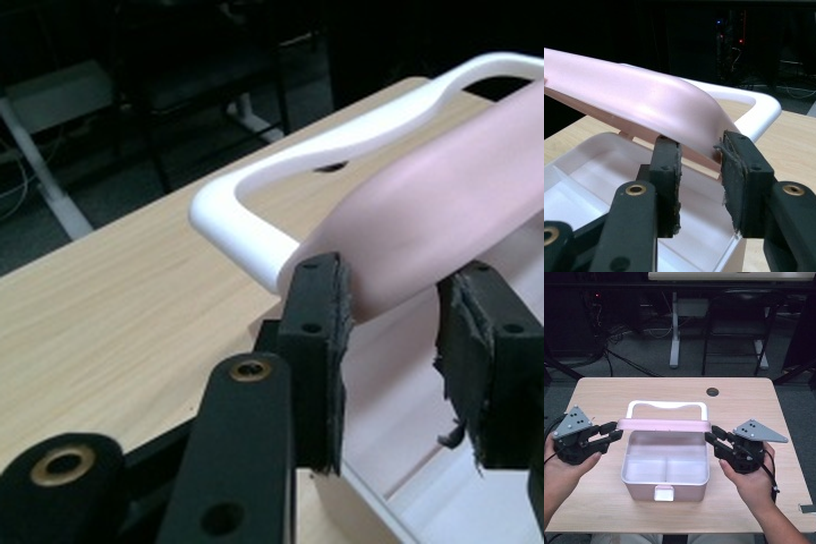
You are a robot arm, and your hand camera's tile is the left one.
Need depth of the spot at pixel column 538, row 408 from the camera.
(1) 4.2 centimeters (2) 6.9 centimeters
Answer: (2)
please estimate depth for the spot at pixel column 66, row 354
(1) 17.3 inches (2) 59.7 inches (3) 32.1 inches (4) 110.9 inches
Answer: (1)
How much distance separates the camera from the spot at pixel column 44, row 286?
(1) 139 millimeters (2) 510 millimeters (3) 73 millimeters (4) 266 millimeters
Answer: (2)
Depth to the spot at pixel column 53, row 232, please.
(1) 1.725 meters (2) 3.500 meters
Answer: (1)
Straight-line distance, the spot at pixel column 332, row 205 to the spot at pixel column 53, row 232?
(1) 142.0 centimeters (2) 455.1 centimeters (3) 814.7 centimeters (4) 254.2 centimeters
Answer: (1)
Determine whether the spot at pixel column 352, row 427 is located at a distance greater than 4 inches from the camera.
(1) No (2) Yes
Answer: (2)
